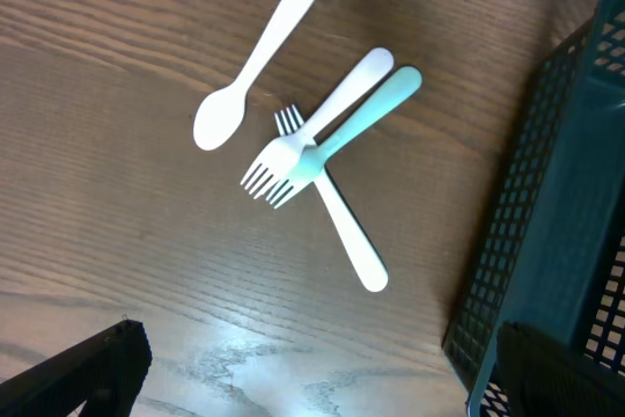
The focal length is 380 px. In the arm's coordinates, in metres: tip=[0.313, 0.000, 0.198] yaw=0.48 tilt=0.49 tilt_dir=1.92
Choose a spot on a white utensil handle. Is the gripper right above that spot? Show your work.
White utensil handle: at (368, 265)
Going straight down, the gripper lands at: (298, 257)
Error right in the picture ≈ 0.057 m
Error up in the picture ≈ -0.006 m
Picture right, in the arm's axes = (cos(yaw), sin(yaw)) = (cos(0.48), sin(0.48)) = (0.887, 0.462)
Picture up, in the arm's axes = (-sin(yaw), cos(yaw)) = (-0.462, 0.887)
Move = error right · picture right + error up · picture up = 0.057 · (0.887, 0.462) + (-0.006) · (-0.462, 0.887) = (0.053, 0.021) m
Target = tip + move = (0.313, 0.000) + (0.053, 0.021) = (0.366, 0.021) m
Distance to move = √(0.053² + 0.021²) = 0.057 m
Lined up (within 0.02 m)? 0.057 ≥ 0.02, so no
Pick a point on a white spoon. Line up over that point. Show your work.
White spoon: at (219, 116)
Going straight down, the gripper lands at: (298, 257)
Error right in the picture ≈ -0.063 m
Error up in the picture ≈ 0.111 m
Picture right, in the arm's axes = (cos(yaw), sin(yaw)) = (cos(0.48), sin(0.48)) = (0.887, 0.462)
Picture up, in the arm's axes = (-sin(yaw), cos(yaw)) = (-0.462, 0.887)
Move = error right · picture right + error up · picture up = -0.063 · (0.887, 0.462) + 0.111 · (-0.462, 0.887) = (-0.107, 0.069) m
Target = tip + move = (0.313, 0.000) + (-0.107, 0.069) = (0.206, 0.069) m
Distance to move = √((-0.107)² + 0.069²) = 0.127 m
Already lined up (within 0.02 m)? 0.127 ≥ 0.02, so no
